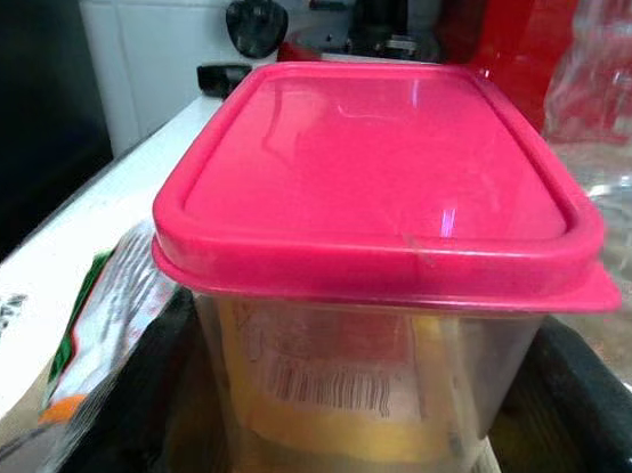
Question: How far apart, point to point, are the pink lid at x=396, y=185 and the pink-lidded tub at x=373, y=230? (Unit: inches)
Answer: About 0.6 in.

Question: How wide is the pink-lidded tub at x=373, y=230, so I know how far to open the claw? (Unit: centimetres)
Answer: About 6.7 cm.

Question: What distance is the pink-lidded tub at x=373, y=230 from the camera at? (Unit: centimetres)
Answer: About 5.7 cm.

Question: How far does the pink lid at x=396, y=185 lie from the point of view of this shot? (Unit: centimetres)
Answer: About 6.9 cm.

